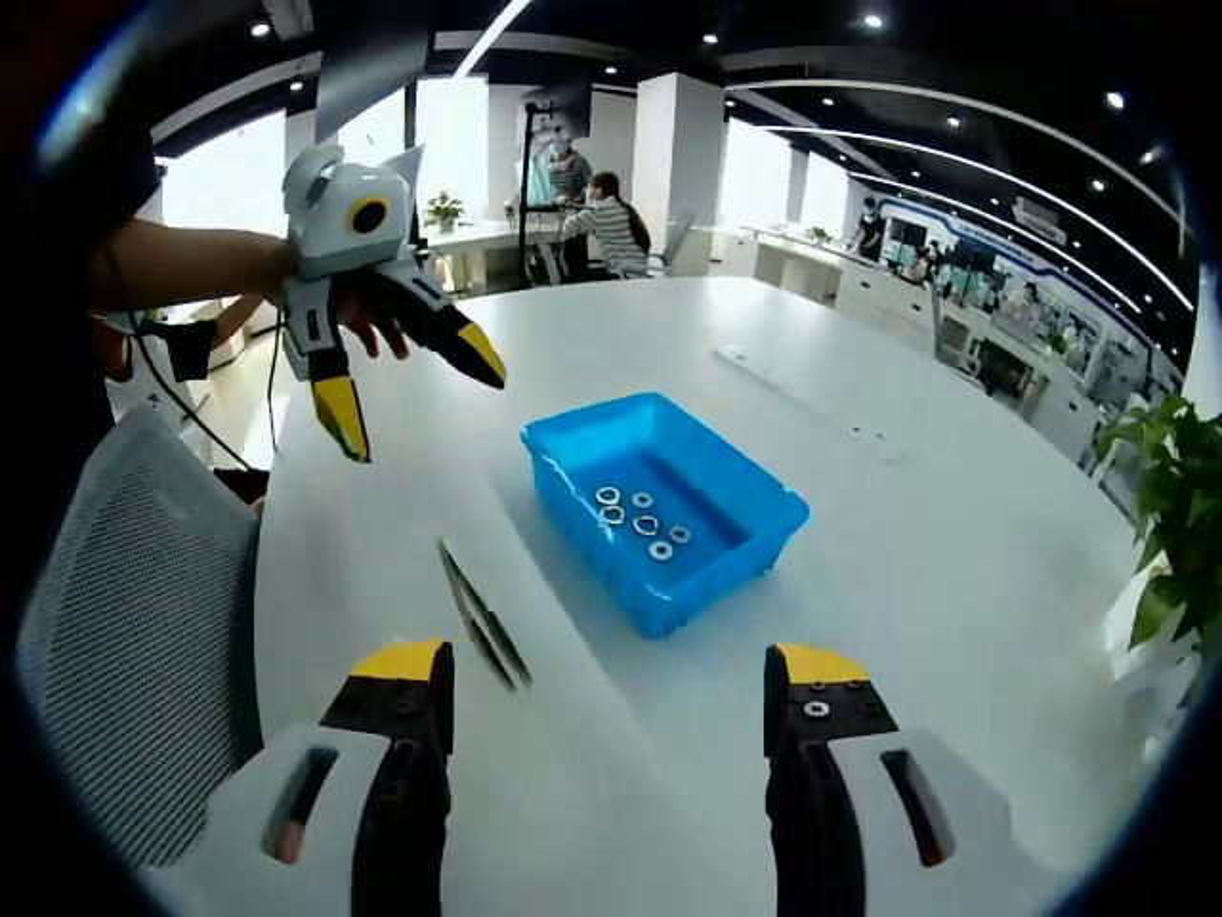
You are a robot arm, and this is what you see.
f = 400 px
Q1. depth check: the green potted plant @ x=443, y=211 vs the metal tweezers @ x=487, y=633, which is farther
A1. The green potted plant.

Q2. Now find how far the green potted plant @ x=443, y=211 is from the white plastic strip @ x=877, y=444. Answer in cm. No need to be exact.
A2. 324 centimetres.

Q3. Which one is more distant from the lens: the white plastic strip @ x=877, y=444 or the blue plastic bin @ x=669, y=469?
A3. The white plastic strip.

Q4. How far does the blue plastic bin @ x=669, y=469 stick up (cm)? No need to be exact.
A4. 5 centimetres.

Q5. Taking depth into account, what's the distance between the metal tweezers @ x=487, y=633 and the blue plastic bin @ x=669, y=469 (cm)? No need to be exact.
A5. 19 centimetres.

